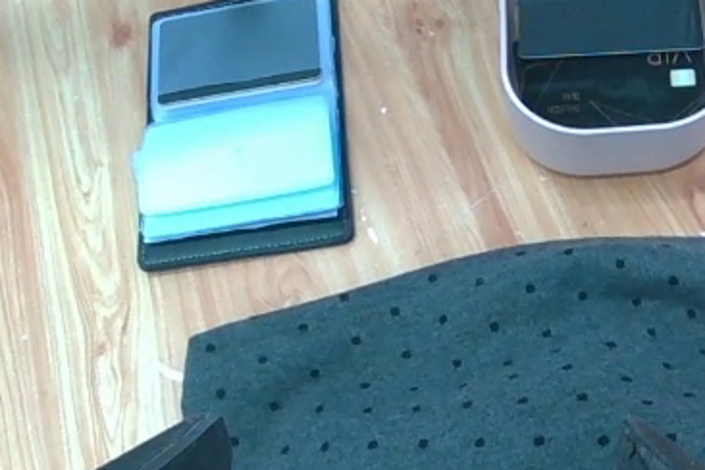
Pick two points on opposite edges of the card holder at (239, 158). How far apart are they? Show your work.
Actual size ≈ 10.2 cm
Opposite edges: (148, 114), (342, 99)
Size in pixels = sqrt((342 - 148)^2 + (114 - 99)^2) = 195 px
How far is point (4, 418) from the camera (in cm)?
38.0
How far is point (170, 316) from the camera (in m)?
0.39
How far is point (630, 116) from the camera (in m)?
0.38
